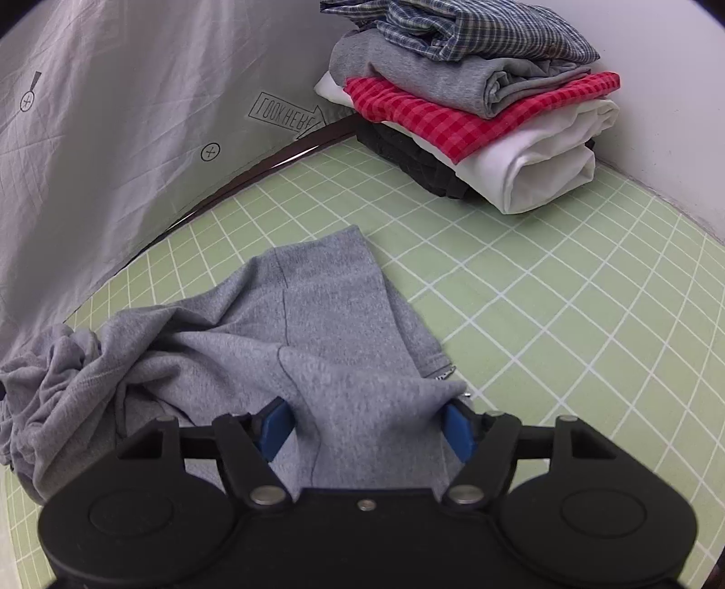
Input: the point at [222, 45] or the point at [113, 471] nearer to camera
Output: the point at [113, 471]
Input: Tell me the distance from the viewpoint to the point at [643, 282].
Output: approx. 24.3 centimetres
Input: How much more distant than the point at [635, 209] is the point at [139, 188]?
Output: approx. 4.6 centimetres
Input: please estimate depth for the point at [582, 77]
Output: approx. 24.4 centimetres
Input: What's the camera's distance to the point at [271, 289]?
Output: approx. 26.1 centimetres
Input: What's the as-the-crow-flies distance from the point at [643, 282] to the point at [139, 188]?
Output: approx. 59.5 centimetres
